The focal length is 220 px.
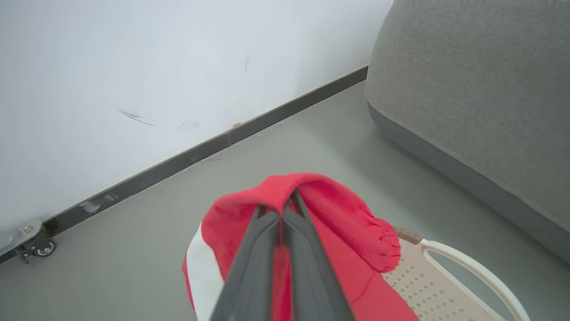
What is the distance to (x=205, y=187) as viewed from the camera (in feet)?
1.786

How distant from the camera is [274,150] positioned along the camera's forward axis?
59.9 centimetres

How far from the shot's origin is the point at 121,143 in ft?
1.558

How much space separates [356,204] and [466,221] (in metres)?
0.432

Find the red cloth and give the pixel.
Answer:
(347, 223)

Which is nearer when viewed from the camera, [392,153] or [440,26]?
[440,26]

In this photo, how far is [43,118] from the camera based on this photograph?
0.373 metres

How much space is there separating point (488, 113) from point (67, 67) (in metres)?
0.656

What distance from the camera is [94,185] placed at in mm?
498

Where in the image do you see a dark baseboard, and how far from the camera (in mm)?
(214, 147), 612 mm

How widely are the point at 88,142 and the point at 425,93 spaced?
64.7cm

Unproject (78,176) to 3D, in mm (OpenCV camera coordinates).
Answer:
(-455, 46, 467)

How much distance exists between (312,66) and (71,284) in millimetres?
761

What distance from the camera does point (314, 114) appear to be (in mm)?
682

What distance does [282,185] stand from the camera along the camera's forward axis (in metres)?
0.105

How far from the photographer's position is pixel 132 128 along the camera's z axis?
1.544 ft

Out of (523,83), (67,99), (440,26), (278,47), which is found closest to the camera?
(523,83)

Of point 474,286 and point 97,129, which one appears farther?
point 97,129

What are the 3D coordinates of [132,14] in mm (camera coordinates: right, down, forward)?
(-258, -241, 357)
